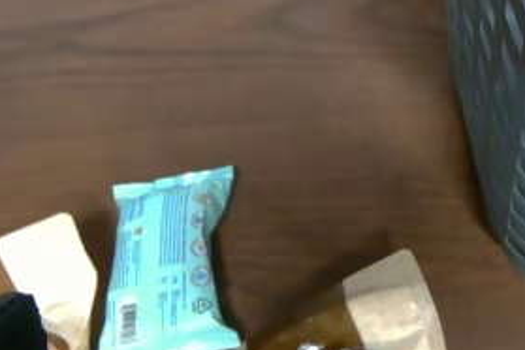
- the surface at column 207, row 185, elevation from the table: 27 millimeters
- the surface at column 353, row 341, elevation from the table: 40 millimeters
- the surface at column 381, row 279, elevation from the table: 47 millimeters
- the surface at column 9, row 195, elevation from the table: 0 millimeters
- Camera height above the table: 383 millimeters
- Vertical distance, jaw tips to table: 287 millimeters
